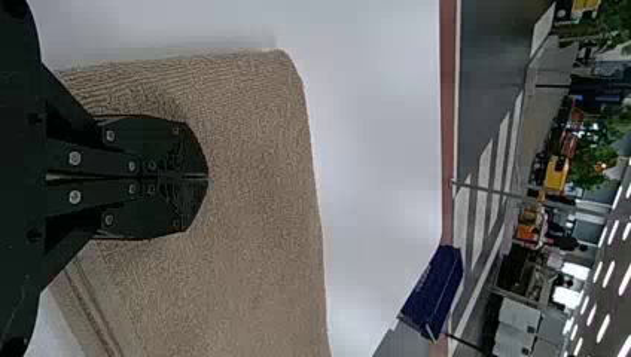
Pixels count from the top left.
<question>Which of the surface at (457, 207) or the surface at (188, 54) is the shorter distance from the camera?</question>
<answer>The surface at (188, 54).</answer>
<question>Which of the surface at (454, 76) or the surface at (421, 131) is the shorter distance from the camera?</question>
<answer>The surface at (421, 131).</answer>
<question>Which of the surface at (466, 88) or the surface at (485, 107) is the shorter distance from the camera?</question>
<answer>The surface at (466, 88).</answer>
